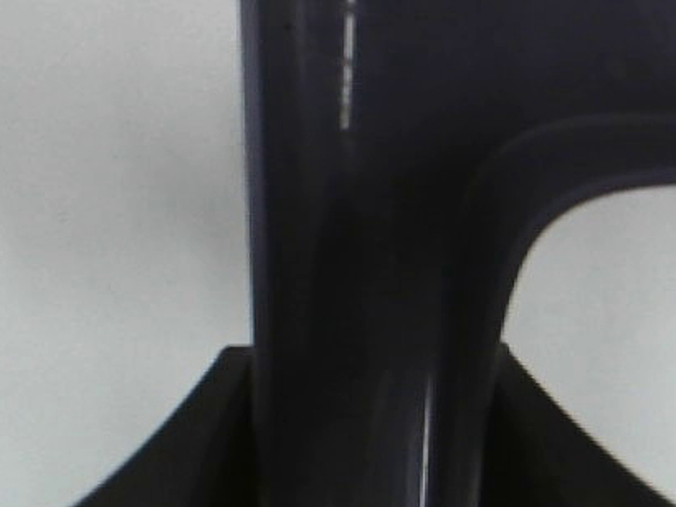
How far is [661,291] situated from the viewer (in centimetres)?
18.1

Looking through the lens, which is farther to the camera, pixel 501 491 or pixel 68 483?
pixel 68 483

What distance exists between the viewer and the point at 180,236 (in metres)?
0.181

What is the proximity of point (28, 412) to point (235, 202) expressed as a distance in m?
0.077

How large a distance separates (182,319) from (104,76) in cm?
5.9

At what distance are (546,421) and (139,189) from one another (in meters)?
0.111

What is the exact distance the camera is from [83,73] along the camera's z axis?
0.164m

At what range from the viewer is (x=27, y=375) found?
0.198 meters

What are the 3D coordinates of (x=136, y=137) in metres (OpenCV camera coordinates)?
(-0.042, -0.024, 0.171)

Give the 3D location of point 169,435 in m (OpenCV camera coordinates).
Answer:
(-0.019, 0.020, 0.093)

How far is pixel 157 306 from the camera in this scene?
7.50 inches

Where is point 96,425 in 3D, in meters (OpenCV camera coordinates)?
(-0.059, 0.041, 0.205)

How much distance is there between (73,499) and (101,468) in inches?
0.47

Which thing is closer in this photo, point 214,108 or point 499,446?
point 499,446

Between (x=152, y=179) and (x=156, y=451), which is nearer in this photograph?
(x=156, y=451)

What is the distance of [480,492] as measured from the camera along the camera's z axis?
10.9cm

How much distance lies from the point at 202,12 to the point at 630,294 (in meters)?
0.110

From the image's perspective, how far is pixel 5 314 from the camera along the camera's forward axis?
19.1 centimetres

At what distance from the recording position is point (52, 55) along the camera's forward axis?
0.162 metres

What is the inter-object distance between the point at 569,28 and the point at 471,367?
0.178 ft

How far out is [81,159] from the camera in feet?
0.572
